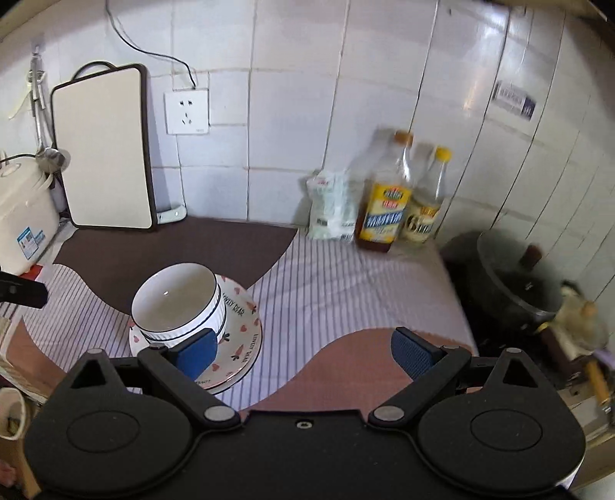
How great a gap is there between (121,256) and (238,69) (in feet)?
1.408

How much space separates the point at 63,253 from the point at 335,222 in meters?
0.629

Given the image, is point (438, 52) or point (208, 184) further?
point (208, 184)

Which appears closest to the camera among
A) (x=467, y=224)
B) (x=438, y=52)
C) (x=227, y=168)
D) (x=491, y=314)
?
(x=438, y=52)

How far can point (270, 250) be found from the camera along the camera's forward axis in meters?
0.562

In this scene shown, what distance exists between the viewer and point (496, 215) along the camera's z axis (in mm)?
575

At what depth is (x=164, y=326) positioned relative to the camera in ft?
0.977

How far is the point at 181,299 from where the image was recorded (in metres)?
0.326

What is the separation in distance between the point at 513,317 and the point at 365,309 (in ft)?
0.945

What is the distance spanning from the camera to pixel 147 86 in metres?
0.395

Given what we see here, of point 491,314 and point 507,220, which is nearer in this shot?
point 491,314

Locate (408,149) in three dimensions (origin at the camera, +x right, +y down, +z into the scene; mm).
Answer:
(190, -204, 454)

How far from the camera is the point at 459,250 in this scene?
658mm

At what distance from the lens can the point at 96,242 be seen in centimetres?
52.1

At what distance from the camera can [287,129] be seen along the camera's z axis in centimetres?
47.8

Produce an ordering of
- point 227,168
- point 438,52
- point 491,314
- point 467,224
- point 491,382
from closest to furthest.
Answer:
point 491,382 < point 438,52 < point 491,314 < point 227,168 < point 467,224

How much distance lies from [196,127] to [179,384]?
520 millimetres

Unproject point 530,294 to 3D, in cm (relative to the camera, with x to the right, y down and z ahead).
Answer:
(42.9, 5.8, 40.4)

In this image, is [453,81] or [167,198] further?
[167,198]

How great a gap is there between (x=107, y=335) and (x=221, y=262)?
0.836 ft

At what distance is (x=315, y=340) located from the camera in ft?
1.411

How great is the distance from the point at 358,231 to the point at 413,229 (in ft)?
0.381

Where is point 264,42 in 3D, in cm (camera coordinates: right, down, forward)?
(-6.3, -36.4, 36.0)
